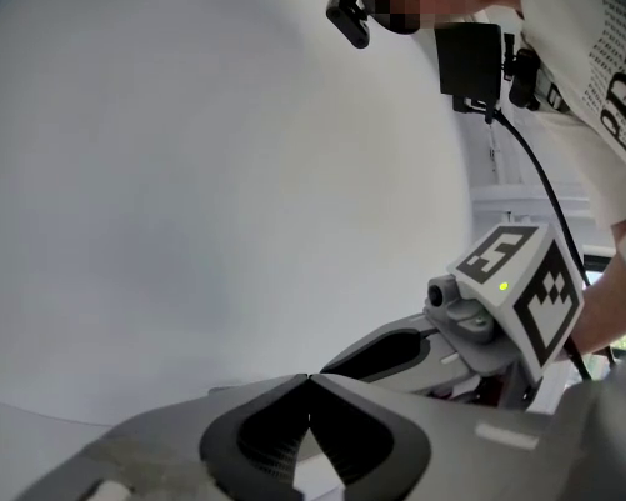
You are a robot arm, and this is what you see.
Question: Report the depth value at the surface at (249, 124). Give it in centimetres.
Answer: Around 24.2 centimetres

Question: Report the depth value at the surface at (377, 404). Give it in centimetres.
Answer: Around 5.8 centimetres

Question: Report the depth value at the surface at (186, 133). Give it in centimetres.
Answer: Around 19.0 centimetres

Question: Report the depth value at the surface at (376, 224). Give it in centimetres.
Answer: Around 39.9 centimetres

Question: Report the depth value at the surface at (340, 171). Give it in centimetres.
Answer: Around 34.9 centimetres

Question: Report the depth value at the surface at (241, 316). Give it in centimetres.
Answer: Around 22.8 centimetres

